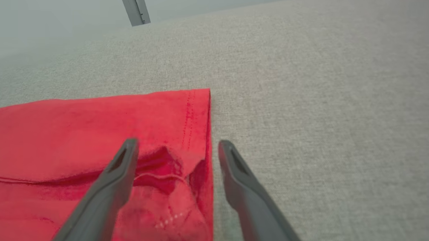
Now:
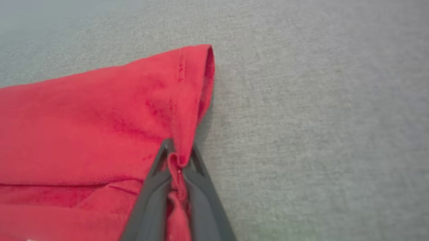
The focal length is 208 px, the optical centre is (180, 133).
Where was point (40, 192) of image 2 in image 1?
[83, 189]
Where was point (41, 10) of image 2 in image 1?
[62, 28]
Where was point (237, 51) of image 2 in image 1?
[244, 82]
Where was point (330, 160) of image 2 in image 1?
[315, 172]
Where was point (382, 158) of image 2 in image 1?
[355, 171]
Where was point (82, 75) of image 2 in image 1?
[118, 96]
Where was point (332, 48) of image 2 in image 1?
[321, 83]
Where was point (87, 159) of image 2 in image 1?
hidden
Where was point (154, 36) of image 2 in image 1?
[174, 65]
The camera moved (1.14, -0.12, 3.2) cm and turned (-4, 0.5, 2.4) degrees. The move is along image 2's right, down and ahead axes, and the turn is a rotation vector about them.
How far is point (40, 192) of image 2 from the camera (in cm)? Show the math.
Match in image 1: (83, 189)
Lens distortion: small
Corrected for the turn = (83, 189) rotated by (4, -0.5, -2.4) degrees = (85, 178)
Shift in x = 85 - 40 = 45 px
Pixels from centre = 85 - 180 = -95 px
Depth = (focal length * move right - pixels from centre * move ahead) / shift = (208 * 1.14 - (-95) * 3.2) / 45 = (237.12 - (-304)) / 45 = 541.12 / 45 = 12.0 cm
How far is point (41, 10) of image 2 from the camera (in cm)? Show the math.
Match in image 1: (62, 28)
Lens distortion: small
Corrected for the turn = (62, 28) rotated by (4, -0.5, -2.4) degrees = (50, 14)
Shift in x = 50 - 41 = 9 px, too small to triangulate
Depth by eye: about 60.9 cm
